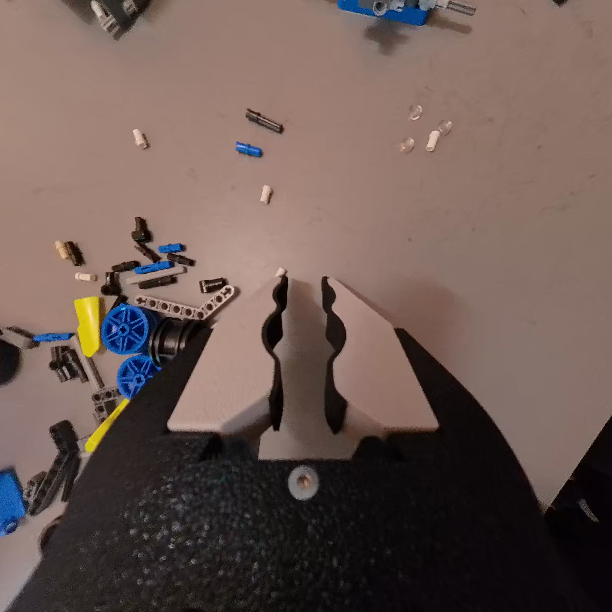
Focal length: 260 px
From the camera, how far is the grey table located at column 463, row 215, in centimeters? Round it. 16 centimeters.
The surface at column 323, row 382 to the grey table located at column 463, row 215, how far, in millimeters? 139 millimeters.
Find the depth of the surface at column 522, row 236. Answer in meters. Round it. 0.16 meters.
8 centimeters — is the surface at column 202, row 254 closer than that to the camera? No.
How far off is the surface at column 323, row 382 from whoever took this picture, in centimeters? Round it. 17 centimeters.
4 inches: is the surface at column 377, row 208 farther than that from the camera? Yes.
